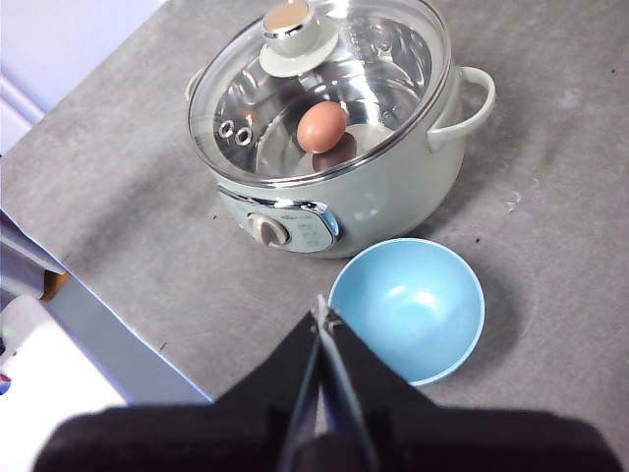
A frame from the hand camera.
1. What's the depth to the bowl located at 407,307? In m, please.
Looks like 0.39 m.
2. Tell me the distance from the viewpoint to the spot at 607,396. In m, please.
Depth: 0.32 m.
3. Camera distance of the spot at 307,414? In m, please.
That's 0.10 m.
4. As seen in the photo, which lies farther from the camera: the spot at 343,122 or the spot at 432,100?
The spot at 343,122 is more distant.
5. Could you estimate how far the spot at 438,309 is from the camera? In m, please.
0.38 m, roughly.
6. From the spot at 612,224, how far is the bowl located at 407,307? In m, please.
About 0.19 m.
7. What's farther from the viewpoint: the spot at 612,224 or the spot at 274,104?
My answer is the spot at 274,104.
